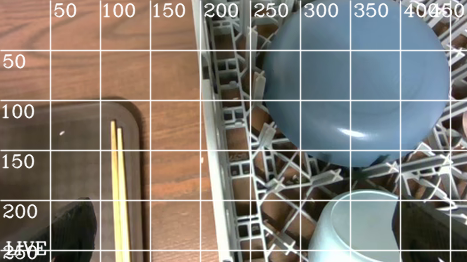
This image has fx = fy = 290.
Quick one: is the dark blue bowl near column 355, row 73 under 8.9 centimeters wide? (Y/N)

N.

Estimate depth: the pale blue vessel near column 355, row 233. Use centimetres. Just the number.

23.6

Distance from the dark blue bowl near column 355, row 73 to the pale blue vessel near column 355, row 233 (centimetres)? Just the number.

14.5

